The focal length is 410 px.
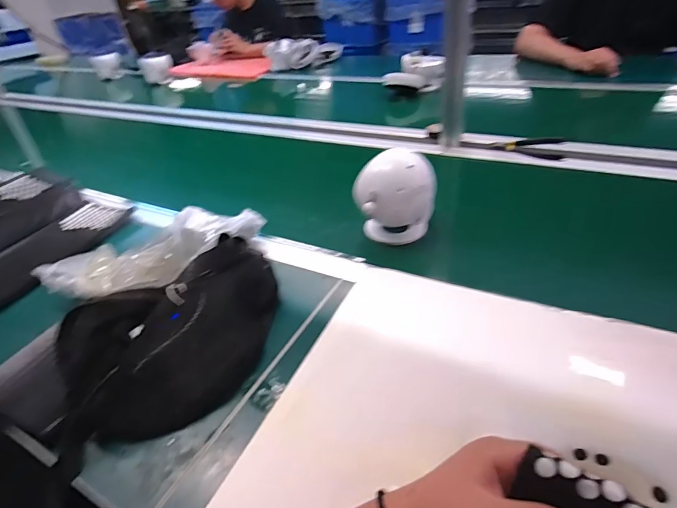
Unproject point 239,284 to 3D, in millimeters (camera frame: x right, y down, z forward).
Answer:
(-119, 37, 493)

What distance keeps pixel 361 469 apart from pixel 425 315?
215 millimetres

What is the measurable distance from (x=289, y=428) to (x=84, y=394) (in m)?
0.21

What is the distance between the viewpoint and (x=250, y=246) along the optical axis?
2.130 ft

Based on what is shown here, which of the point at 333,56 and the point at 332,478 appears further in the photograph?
the point at 333,56

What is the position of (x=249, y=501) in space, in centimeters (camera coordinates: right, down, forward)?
(-7.5, 21.1, 35.0)

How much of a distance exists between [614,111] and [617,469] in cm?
167.3

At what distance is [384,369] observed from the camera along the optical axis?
449 millimetres

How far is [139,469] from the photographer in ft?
1.25

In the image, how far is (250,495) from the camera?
354mm

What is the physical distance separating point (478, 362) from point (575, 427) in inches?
4.44

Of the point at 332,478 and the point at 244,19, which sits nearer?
the point at 332,478

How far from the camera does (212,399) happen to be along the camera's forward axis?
0.43m

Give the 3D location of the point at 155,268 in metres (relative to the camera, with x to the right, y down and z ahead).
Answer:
(-0.259, 0.021, 0.584)

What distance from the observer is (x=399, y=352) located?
46.9 cm

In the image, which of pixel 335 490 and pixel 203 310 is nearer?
pixel 335 490

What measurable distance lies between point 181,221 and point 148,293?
0.24 meters

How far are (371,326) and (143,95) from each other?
2071 mm

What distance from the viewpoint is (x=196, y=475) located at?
370mm

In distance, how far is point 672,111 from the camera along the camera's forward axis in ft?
4.43

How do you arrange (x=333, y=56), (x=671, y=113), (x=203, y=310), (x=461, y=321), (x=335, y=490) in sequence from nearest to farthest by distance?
(x=335, y=490) < (x=203, y=310) < (x=461, y=321) < (x=671, y=113) < (x=333, y=56)

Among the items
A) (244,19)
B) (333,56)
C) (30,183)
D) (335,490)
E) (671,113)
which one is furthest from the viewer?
(244,19)

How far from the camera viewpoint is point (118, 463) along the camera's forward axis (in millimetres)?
388
